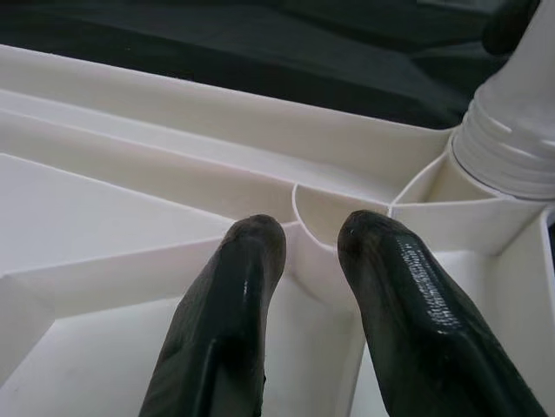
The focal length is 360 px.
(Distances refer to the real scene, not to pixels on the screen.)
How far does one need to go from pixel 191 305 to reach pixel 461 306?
4.7cm

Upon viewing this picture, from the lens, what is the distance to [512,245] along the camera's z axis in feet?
0.526

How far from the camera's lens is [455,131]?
0.185 meters

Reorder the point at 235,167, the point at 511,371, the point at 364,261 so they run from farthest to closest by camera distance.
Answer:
1. the point at 235,167
2. the point at 364,261
3. the point at 511,371

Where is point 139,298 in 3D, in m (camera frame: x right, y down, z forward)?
(-0.057, 0.037, 0.146)

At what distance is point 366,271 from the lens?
7.7cm

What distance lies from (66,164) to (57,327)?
110 mm

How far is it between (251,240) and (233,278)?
1.4 centimetres

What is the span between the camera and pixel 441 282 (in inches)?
2.49

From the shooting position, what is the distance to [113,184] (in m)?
0.199

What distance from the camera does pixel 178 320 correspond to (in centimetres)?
6.5

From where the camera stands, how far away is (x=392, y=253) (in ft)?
0.231

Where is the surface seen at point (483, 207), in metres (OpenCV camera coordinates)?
(0.090, 0.000, 0.154)

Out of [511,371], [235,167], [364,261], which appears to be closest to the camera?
[511,371]

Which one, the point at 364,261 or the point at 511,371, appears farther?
the point at 364,261

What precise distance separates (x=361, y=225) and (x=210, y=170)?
11.1 cm

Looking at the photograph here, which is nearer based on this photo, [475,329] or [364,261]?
[475,329]

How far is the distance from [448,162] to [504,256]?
2.09 inches

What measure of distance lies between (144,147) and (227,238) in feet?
0.404

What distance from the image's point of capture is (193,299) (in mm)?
66

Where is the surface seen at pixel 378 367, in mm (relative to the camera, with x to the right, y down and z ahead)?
(20, 32, 70)

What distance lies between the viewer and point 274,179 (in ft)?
0.559

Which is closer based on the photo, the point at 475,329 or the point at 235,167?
the point at 475,329
